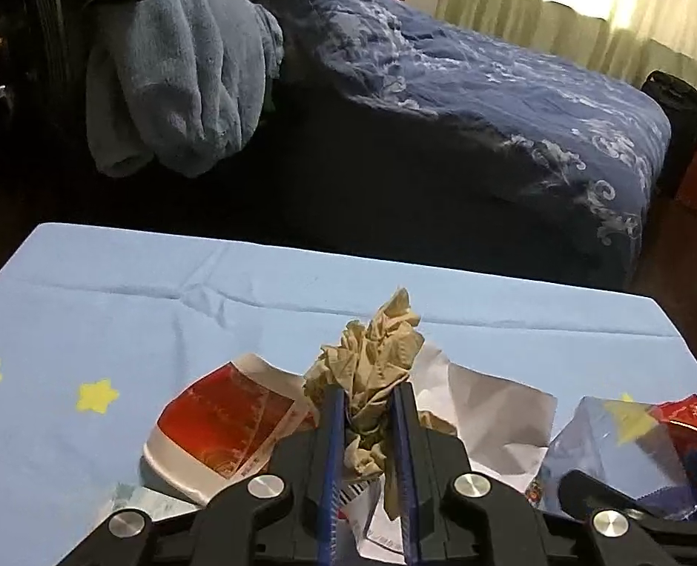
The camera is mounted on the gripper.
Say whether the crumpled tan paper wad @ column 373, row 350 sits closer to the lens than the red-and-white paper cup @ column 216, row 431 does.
yes
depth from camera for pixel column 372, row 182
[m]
~0.726 metres
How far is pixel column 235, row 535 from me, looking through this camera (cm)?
~6.2 centimetres
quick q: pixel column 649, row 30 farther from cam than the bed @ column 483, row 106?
yes
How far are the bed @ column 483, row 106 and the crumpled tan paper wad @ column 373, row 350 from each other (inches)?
~23.3 inches
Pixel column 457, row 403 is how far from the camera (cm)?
~21.1 centimetres
